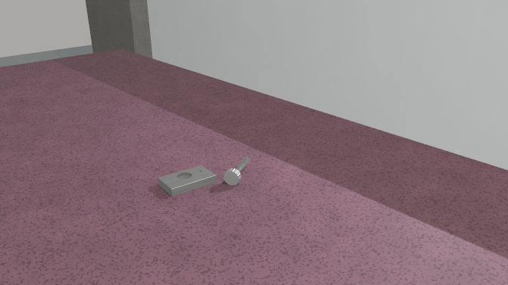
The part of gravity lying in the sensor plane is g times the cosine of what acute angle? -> 23 deg.
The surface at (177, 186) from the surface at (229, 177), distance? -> 7.6 cm.
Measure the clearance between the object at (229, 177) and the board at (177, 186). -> 1.3 cm.
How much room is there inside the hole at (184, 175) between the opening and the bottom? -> 0.5 cm.
